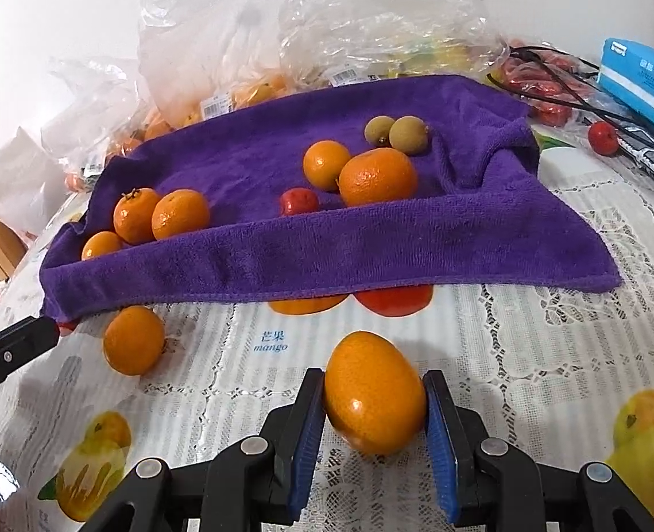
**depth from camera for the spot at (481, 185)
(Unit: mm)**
About 182mm

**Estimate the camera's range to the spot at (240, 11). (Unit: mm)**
About 276mm

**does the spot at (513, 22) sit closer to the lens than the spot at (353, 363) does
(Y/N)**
N

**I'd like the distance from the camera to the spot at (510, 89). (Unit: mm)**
About 247mm

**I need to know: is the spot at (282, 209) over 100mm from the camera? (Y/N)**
Y

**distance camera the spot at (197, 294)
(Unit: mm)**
About 186mm

